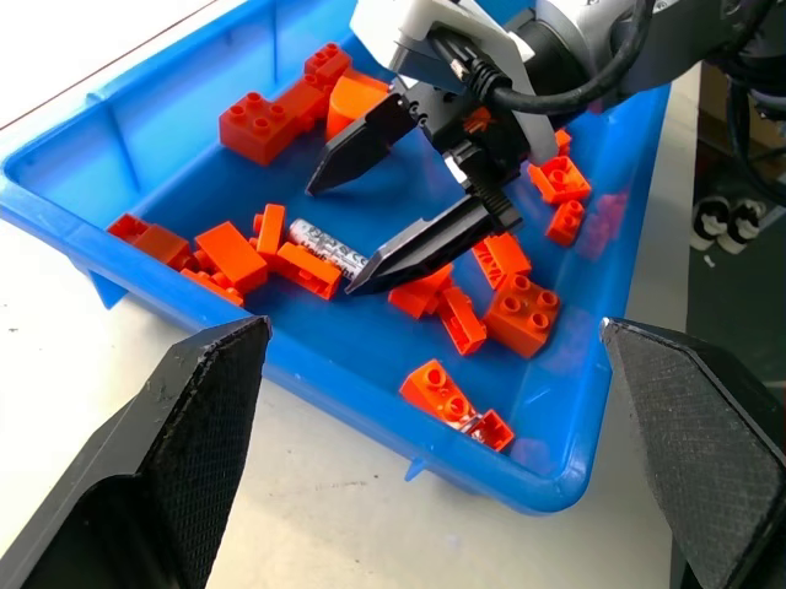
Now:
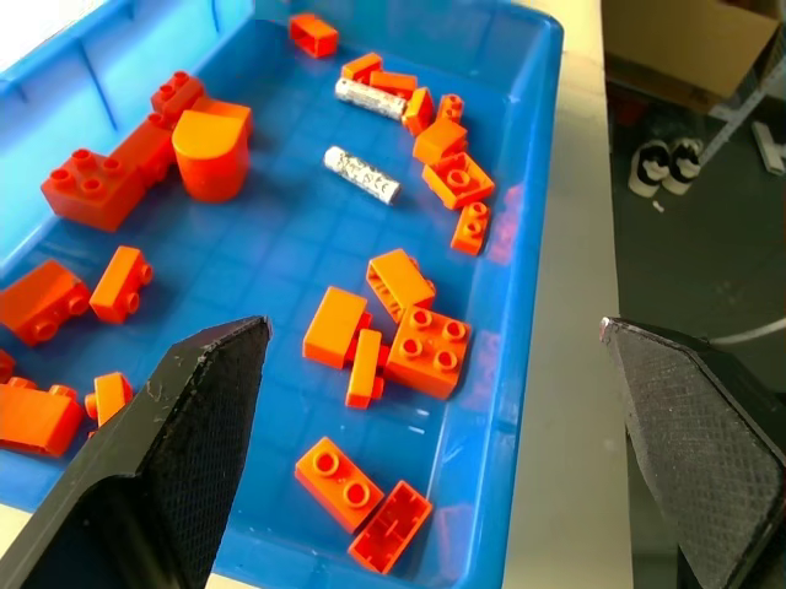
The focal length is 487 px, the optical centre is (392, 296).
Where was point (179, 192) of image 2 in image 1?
[318, 144]
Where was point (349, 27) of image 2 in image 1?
hidden
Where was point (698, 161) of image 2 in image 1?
[758, 224]
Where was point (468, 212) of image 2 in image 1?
[565, 207]
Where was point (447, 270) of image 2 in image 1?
[542, 252]
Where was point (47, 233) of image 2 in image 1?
[214, 157]
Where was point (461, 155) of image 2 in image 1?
[563, 158]
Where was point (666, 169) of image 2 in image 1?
[724, 226]
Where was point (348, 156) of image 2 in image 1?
hidden
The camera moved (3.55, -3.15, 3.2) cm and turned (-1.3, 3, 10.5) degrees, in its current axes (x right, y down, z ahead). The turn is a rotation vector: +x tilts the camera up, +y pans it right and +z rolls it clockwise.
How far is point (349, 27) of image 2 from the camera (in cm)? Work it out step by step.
Match in image 1: hidden, so can't triangulate
Depth ≈ 33.4 cm
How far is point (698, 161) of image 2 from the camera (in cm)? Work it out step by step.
Match in image 1: (758, 224)
Lens distortion: small
Corrected for the turn = (758, 224) rotated by (1.3, -3, -10.5) degrees = (702, 154)
Parallax in y = 154 - 161 = -7 px, too small to triangulate
Depth ≈ 138.8 cm
